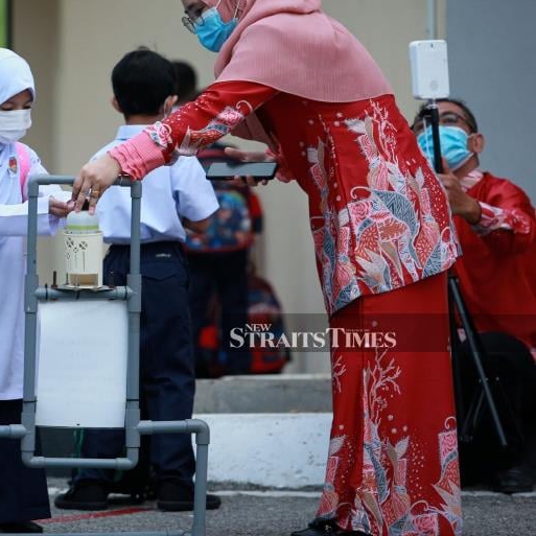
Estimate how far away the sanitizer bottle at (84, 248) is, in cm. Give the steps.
Edge pixels: (83, 210), (85, 287)
True size ≈ 20.4 cm
Size in the image = √((85 - 83)² + (287 - 210)²) = 77 px
Focal length ≈ 2700 px
Depth = focal length × true size / size in the image = 2700 × 20.4 / 77 = 715.3 cm
